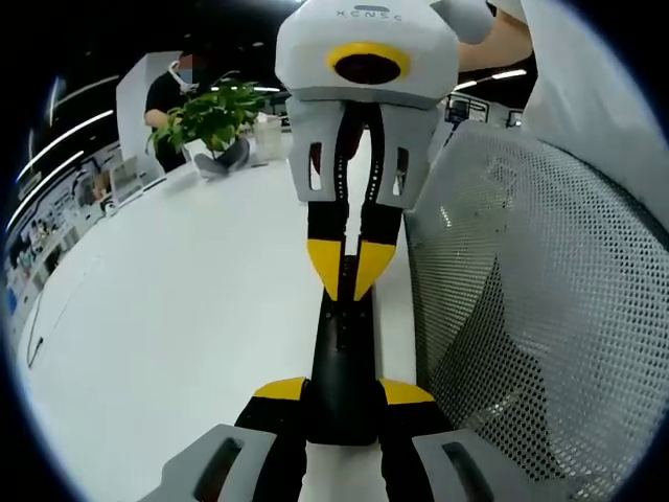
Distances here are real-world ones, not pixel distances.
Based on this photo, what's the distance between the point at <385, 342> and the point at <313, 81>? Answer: Roughly 16.3 cm in a straight line.
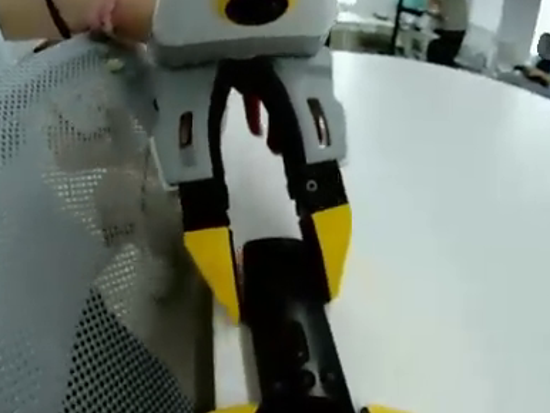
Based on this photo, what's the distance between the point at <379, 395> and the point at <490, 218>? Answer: Roughly 17.5 cm in a straight line.
